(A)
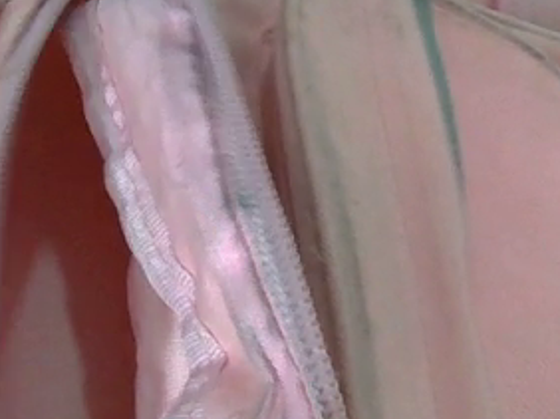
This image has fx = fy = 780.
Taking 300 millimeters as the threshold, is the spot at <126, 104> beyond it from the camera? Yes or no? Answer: No.
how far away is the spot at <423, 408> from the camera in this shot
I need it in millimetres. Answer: 163
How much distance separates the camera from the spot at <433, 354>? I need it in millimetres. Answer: 173
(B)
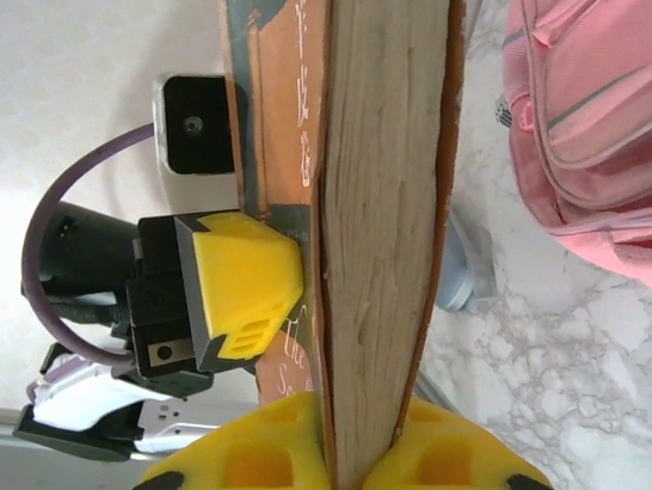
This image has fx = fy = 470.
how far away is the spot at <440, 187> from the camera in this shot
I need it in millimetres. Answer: 67
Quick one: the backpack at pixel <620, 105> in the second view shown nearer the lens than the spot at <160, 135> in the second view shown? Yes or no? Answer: No.
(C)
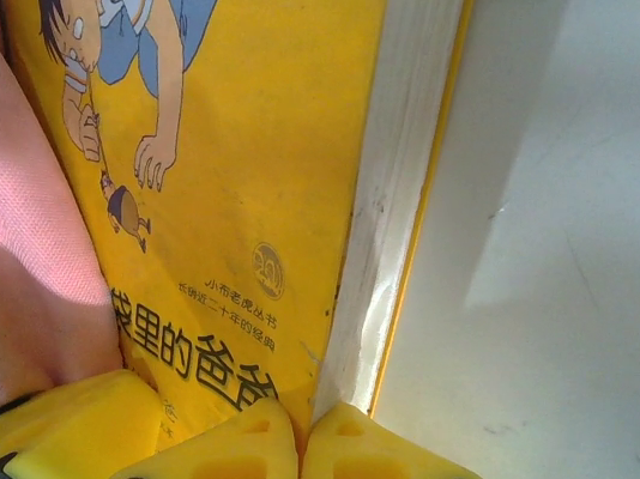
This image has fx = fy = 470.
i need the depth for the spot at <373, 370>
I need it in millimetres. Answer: 95
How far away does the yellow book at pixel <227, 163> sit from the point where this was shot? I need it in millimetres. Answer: 83
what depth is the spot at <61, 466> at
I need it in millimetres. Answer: 94
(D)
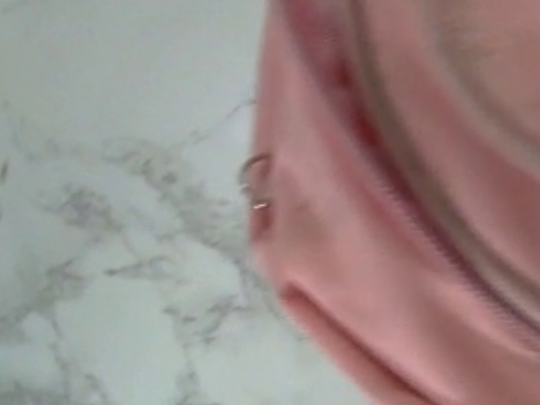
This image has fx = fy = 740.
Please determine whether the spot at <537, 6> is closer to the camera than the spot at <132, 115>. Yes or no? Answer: Yes.
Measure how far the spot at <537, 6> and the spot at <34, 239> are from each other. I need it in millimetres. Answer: 216
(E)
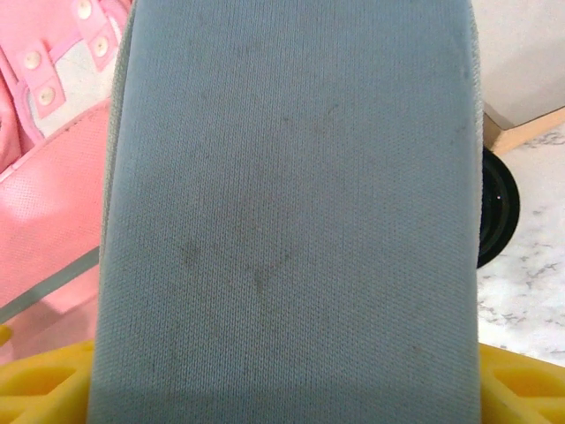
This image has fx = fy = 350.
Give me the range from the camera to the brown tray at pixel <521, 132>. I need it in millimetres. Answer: 195
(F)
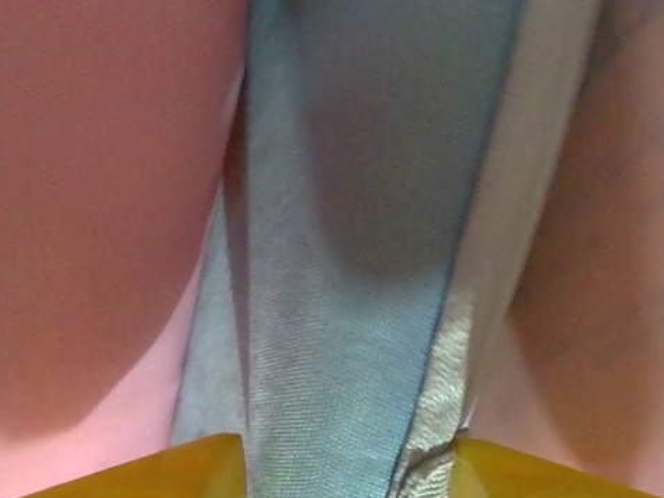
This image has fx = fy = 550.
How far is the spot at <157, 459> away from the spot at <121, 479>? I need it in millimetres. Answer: 6
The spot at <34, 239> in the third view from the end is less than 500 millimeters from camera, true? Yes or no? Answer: Yes.
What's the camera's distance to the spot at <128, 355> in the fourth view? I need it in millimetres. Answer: 256
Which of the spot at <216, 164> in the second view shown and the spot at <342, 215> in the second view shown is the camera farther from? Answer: spot at <216, 164> in the second view shown
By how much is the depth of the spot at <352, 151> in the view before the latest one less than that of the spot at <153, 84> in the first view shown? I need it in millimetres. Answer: 74
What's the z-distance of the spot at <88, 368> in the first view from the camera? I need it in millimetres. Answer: 166
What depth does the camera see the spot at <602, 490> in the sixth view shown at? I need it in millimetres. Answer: 70
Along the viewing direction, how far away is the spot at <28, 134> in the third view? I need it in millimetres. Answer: 124
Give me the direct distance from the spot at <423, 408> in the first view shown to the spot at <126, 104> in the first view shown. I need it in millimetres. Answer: 86
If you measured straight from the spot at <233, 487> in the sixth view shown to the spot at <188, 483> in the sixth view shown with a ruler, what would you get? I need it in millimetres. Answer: 14
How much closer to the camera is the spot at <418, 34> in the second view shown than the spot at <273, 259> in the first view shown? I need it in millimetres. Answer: 51
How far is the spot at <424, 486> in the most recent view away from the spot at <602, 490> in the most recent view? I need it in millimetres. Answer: 25
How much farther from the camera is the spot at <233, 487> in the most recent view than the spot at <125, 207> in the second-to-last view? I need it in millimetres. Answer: 25
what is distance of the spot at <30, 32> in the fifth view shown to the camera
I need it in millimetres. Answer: 251
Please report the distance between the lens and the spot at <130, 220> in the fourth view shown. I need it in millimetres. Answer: 260
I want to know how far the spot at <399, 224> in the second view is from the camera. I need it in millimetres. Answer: 65
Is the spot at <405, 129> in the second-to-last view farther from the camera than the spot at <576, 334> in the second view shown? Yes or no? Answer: No.
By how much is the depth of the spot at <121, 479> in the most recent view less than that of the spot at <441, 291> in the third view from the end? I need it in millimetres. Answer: 55
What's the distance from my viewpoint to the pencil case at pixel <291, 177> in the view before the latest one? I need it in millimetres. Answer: 61
